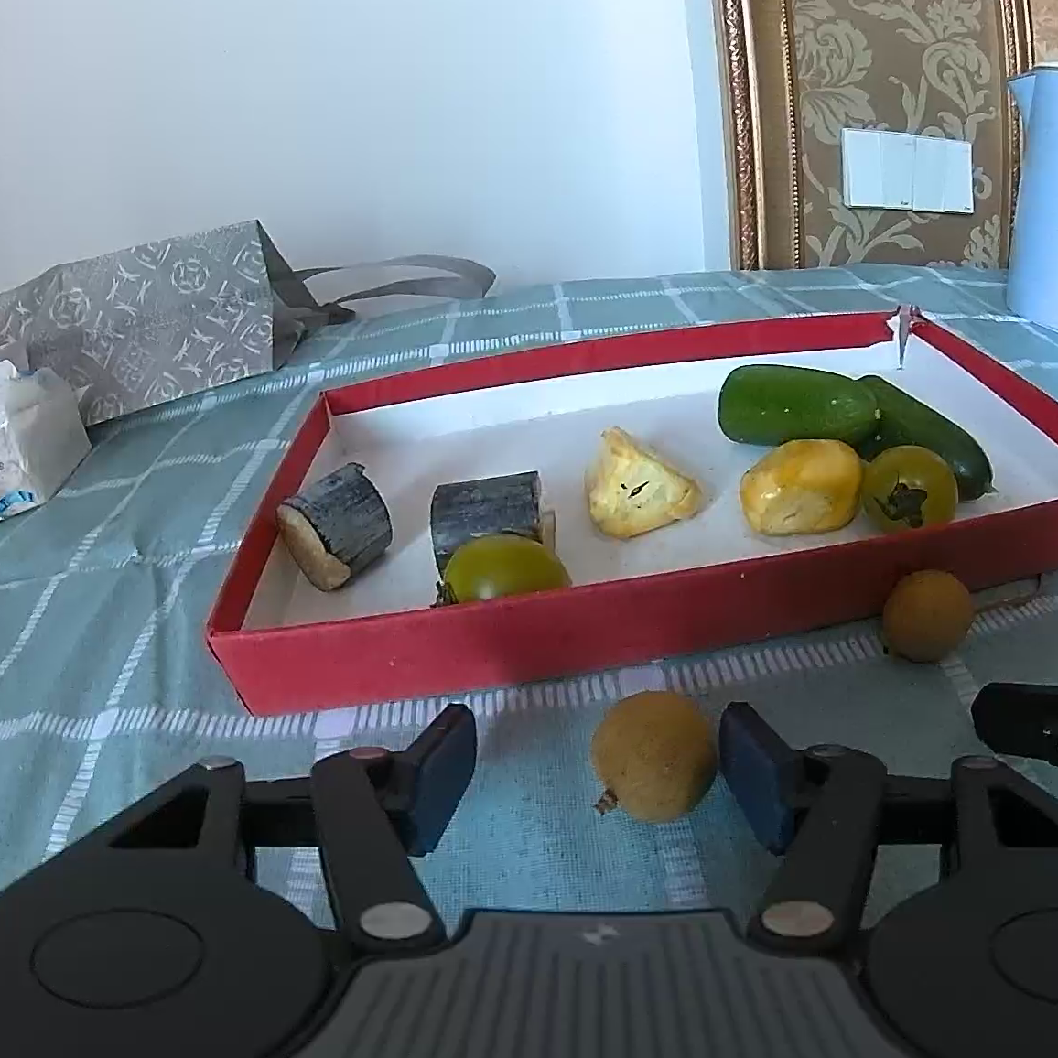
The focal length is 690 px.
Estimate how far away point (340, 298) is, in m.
0.550
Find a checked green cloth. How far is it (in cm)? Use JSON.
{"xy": [148, 734], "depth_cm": 17.9}
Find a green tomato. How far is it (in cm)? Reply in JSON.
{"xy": [505, 569], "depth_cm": 18.4}
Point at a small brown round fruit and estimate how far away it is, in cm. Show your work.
Pixel: (653, 757)
Endpoints: (653, 691), (653, 824)
Apparent size = 824 - 691 = 133 px
Real size ≈ 2.9 cm
Depth = focal length * real size / apparent size = 690 * 2.9 / 133 = 15.0 cm
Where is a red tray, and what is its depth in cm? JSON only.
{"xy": [697, 606], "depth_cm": 18.1}
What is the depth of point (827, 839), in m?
0.074
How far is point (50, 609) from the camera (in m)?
0.240
